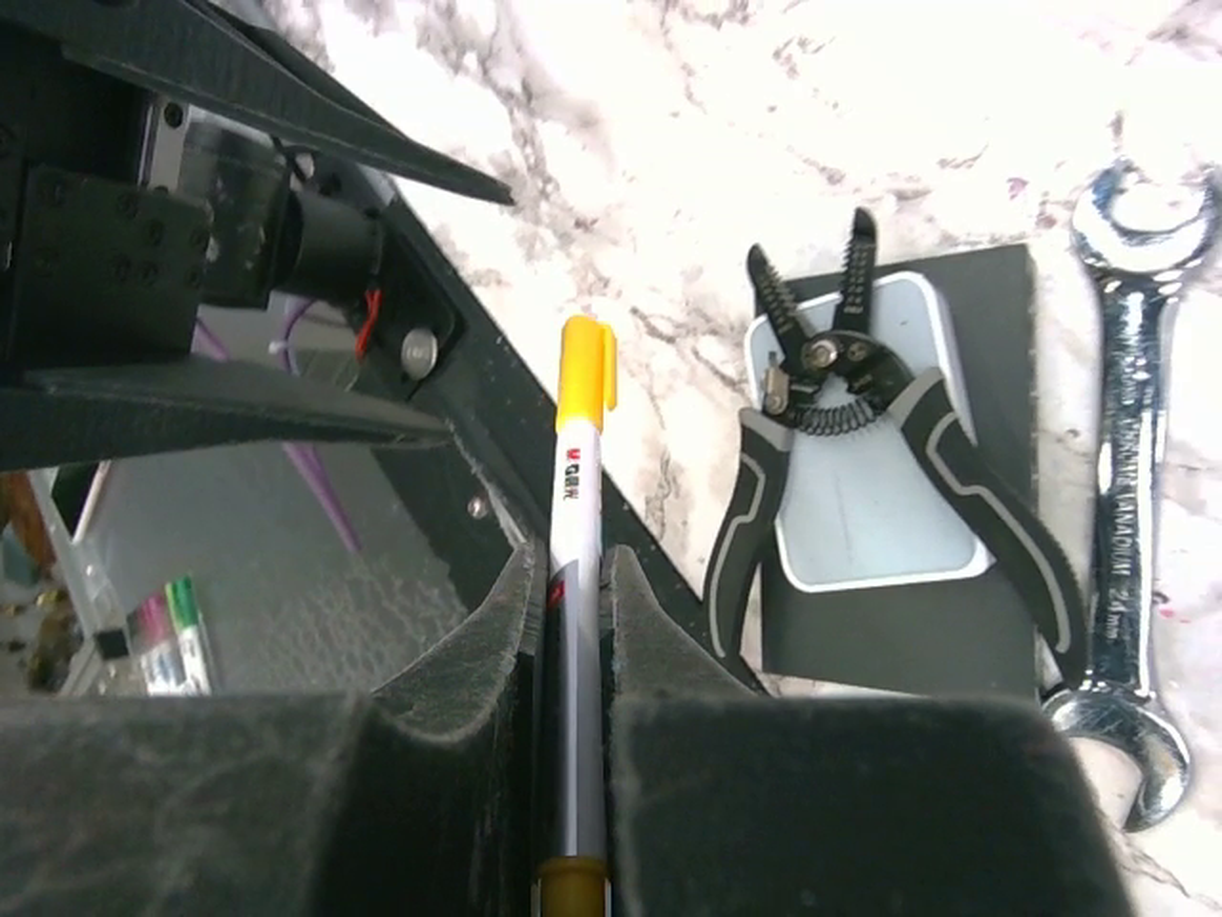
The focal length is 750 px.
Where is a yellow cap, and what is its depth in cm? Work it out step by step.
Location: (587, 344)
Opposite edges: (559, 372), (614, 376)
Span in the image = √((614 − 559)² + (376 − 372)²) = 55 px
Actual span ≈ 1.3 cm
Distance = focal length × actual span ÷ span in the image = 750 × 1.3 ÷ 55 = 17.7 cm
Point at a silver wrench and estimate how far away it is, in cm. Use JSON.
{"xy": [1138, 268], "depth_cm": 24.5}
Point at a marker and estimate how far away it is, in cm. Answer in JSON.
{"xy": [569, 797], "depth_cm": 9.2}
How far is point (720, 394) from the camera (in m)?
0.342
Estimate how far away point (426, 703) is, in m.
0.074
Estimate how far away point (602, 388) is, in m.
0.177
